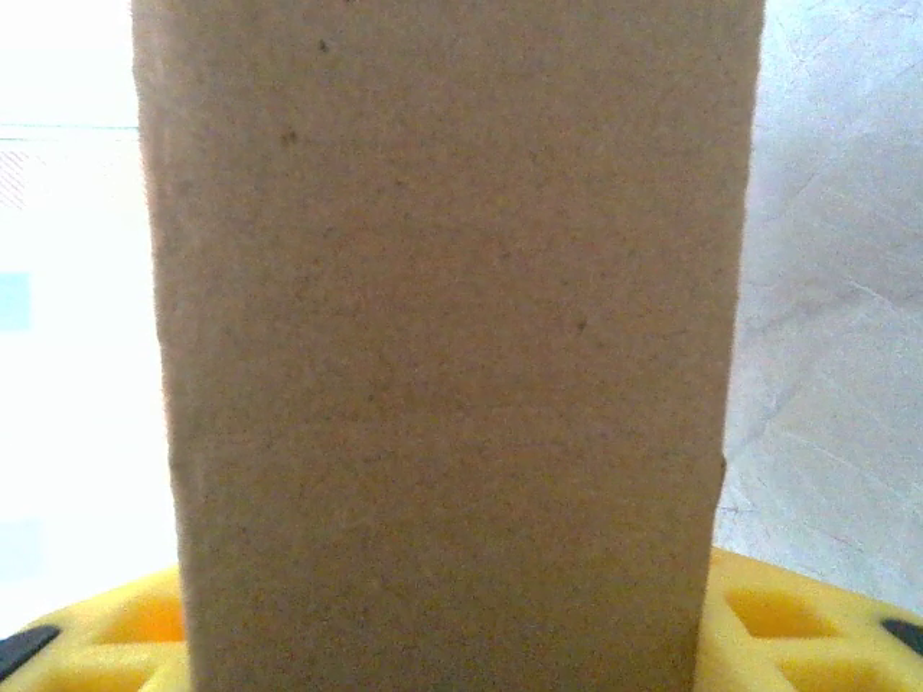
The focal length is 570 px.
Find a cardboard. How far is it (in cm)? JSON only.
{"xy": [447, 222], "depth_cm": 5.0}
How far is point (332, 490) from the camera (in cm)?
5.3
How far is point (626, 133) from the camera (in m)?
0.050
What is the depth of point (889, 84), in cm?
17.1
